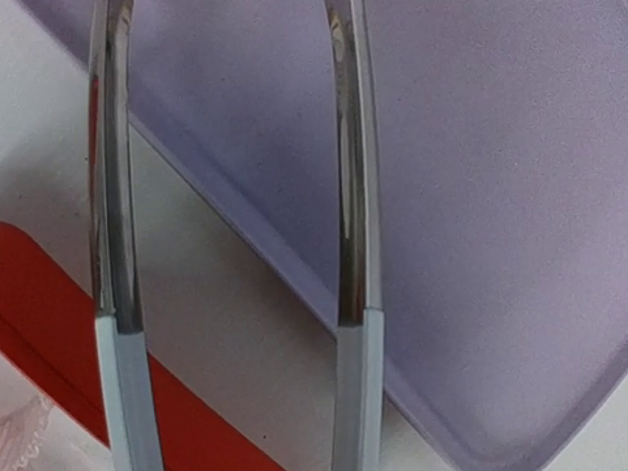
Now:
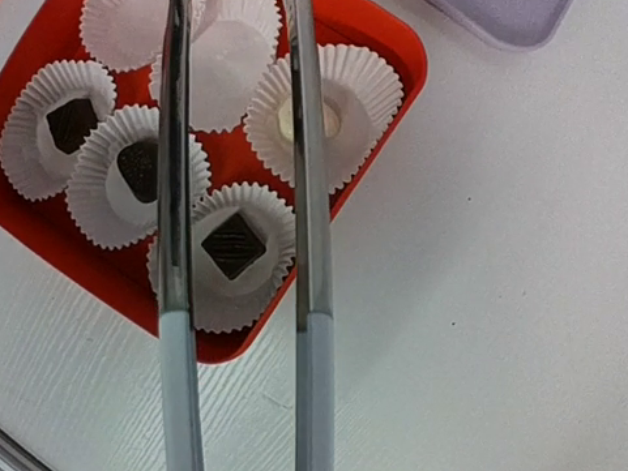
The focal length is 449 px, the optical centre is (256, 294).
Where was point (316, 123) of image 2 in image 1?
moved
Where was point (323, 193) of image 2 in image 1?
moved
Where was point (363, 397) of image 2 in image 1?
out of view
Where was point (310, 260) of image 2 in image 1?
moved
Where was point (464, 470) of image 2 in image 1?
out of view
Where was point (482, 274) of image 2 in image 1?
out of view
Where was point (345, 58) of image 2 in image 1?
out of view
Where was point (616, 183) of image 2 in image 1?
out of view
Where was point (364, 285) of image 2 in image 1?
out of view
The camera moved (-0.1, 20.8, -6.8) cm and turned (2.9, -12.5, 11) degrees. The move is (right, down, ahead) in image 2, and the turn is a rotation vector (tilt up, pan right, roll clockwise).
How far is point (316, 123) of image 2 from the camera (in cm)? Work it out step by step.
Match in image 1: it moved, so can't triangulate
Depth ≈ 6.8 cm
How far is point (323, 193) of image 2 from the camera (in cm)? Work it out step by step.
Match in image 1: it moved, so can't triangulate
Depth ≈ 6.6 cm
